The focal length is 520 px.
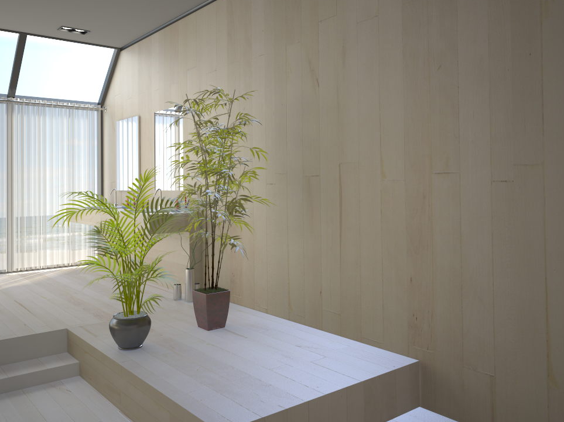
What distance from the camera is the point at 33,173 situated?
631 centimetres

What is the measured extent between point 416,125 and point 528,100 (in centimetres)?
66

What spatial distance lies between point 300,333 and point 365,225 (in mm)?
904

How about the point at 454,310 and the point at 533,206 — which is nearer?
the point at 533,206

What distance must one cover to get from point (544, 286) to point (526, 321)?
20cm

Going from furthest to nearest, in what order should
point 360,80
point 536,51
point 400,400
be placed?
point 360,80 > point 400,400 > point 536,51

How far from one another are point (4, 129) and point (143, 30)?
6.82ft

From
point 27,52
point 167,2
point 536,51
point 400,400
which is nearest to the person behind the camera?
point 536,51

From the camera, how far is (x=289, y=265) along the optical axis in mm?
3957

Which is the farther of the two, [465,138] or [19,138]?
[19,138]

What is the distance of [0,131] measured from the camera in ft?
19.9

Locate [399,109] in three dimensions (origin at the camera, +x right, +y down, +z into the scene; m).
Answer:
(0.71, -0.61, 3.08)

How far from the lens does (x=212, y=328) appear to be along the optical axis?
374cm

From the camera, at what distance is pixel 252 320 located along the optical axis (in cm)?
400

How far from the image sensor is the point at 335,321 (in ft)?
11.8

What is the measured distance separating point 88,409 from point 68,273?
11.4 ft

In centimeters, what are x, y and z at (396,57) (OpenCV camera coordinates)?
(69, -93, 308)

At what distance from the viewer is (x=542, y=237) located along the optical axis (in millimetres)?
2477

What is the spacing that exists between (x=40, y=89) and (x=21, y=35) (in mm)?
10866

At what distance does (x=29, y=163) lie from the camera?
625 centimetres

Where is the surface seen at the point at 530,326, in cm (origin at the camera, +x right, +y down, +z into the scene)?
(120, 56, 255)

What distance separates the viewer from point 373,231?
3291 mm

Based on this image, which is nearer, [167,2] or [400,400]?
[400,400]
